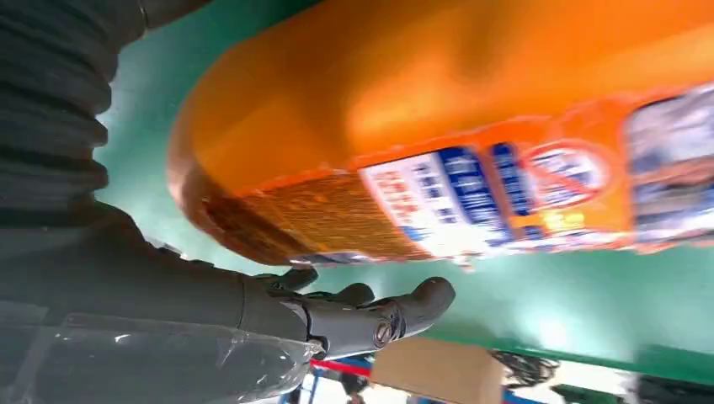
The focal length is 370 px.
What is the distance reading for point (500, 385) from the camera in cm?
73.0
